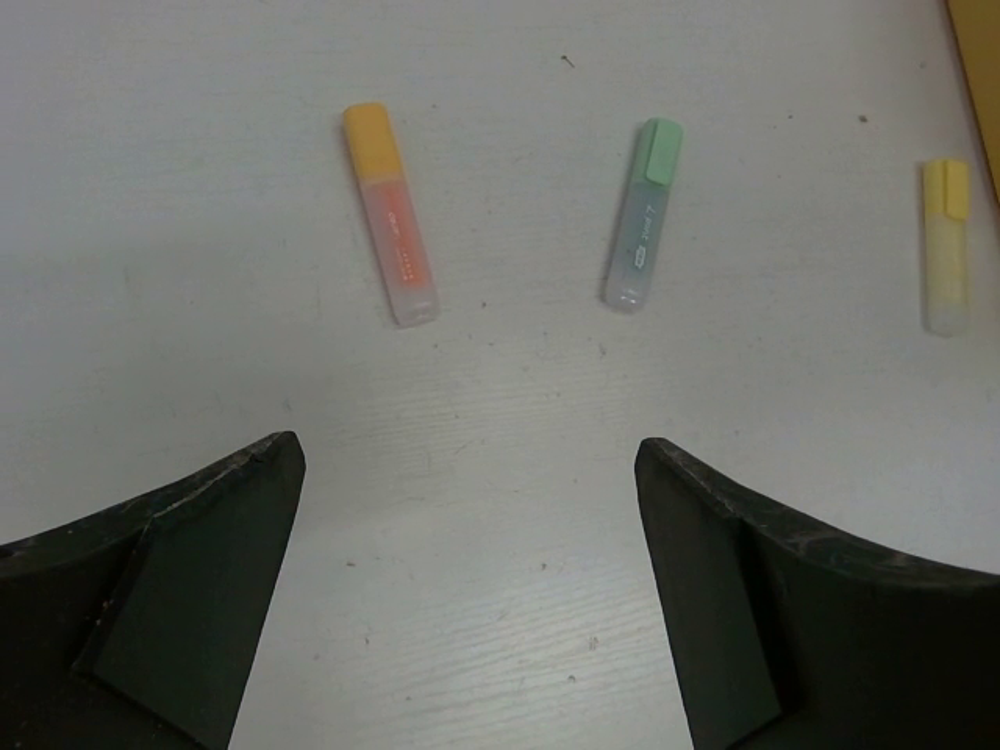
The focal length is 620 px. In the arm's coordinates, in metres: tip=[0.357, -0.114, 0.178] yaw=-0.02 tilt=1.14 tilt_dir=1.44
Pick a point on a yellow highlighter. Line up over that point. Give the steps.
Yellow highlighter: pixel (946, 175)
Going straight down, the gripper lands at: (406, 492)
Error right in the picture ≈ 0.336 m
Error up in the picture ≈ 0.202 m
Picture right, in the arm's axes = (cos(yaw), sin(yaw)) = (cos(-0.02), sin(-0.02)) = (1.000, -0.020)
Picture up, in the arm's axes = (-sin(yaw), cos(yaw)) = (0.020, 1.000)
Move = error right × picture right + error up × picture up = 0.336 × (1.000, -0.020) + 0.202 × (0.020, 1.000) = (0.340, 0.195) m
New position = tip + move = (0.357, -0.114) + (0.340, 0.195) = (0.697, 0.081) m
Distance to move = √(0.340² + 0.195²) = 0.392 m
Already lined up (within 0.02 m)? 0.392 ≥ 0.02, so no
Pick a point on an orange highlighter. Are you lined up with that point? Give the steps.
Orange highlighter: pixel (377, 157)
Going straight down, the gripper lands at: (406, 492)
Error right in the picture ≈ -0.023 m
Error up in the picture ≈ 0.166 m
Picture right, in the arm's axes = (cos(yaw), sin(yaw)) = (cos(-0.02), sin(-0.02)) = (1.000, -0.020)
Picture up, in the arm's axes = (-sin(yaw), cos(yaw)) = (0.020, 1.000)
Move = error right × picture right + error up × picture up = -0.023 × (1.000, -0.020) + 0.166 × (0.020, 1.000) = (-0.020, 0.166) m
New position = tip + move = (0.357, -0.114) + (-0.020, 0.166) = (0.337, 0.052) m
Distance to move = √((-0.020)² + 0.166²) = 0.167 m
Lined up (within 0.02 m)? 0.167 ≥ 0.02, so no
